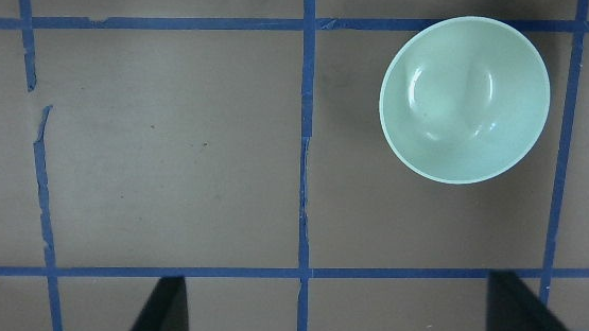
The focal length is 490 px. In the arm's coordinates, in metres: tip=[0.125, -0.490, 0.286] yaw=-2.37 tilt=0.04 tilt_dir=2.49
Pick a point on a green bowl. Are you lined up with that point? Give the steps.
Green bowl: pixel (466, 89)
Going straight down, the gripper lands at: (309, 121)
Error right in the image ≈ 0.141 m
Error up in the image ≈ 0.027 m
Image right, in the arm's axes = (cos(yaw), sin(yaw)) = (cos(-2.37), sin(-2.37)) = (-0.717, -0.697)
Image up, in the arm's axes = (-sin(yaw), cos(yaw)) = (0.697, -0.717)
Move = error right × image right + error up × image up = 0.141 × (-0.717, -0.697) + 0.027 × (0.697, -0.717) = (-0.082, -0.118) m
New position = tip + move = (0.125, -0.490) + (-0.082, -0.118) = (0.043, -0.608) m
Length of the move = √((-0.082)² + (-0.118)²) = 0.144 m
Lined up (within 0.02 m)? 0.144 ≥ 0.02, so no
